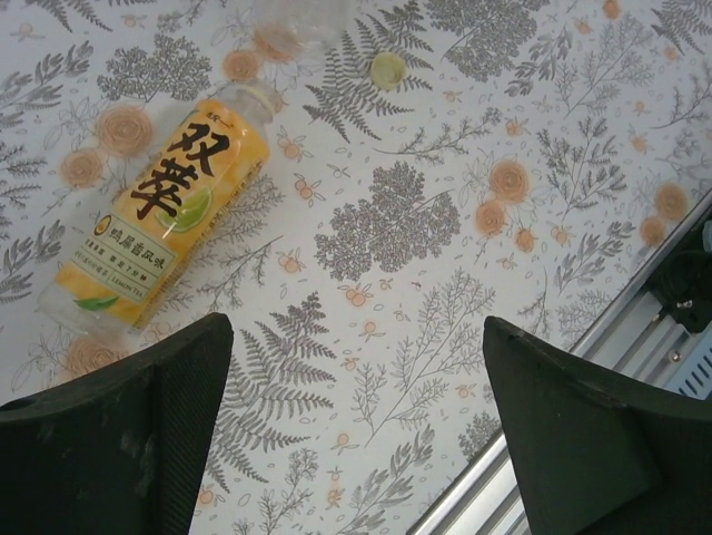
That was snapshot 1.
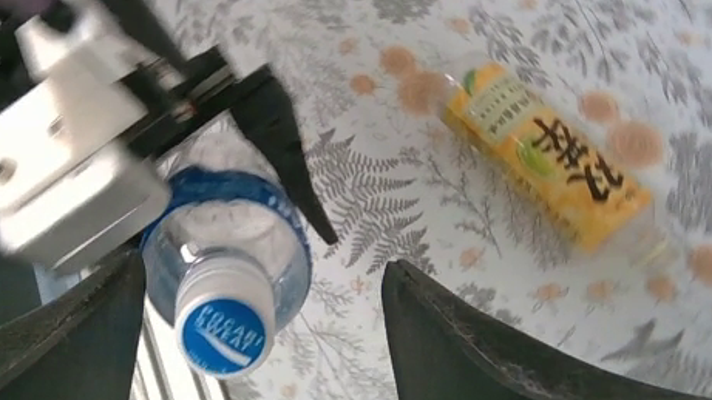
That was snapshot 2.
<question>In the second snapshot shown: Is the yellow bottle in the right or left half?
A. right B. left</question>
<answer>A</answer>
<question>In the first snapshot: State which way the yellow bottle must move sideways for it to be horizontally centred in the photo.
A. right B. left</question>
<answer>A</answer>
